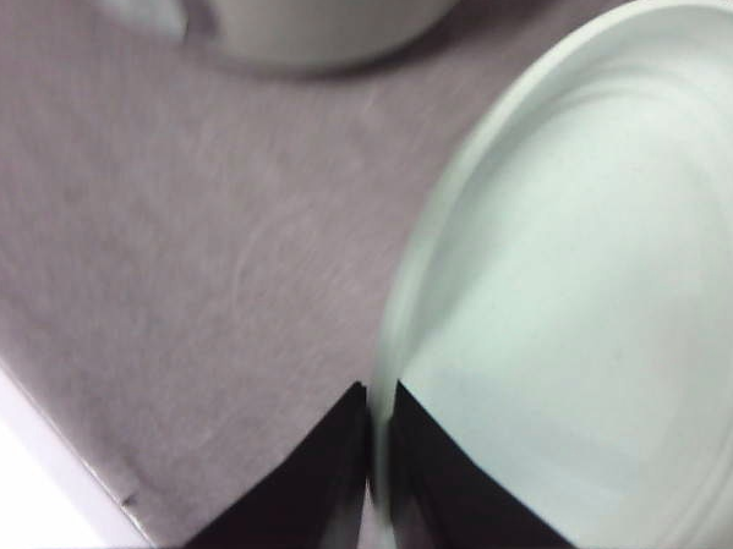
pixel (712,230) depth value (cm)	16.5
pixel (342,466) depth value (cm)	8.7
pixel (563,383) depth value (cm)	15.7
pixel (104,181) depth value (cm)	29.3
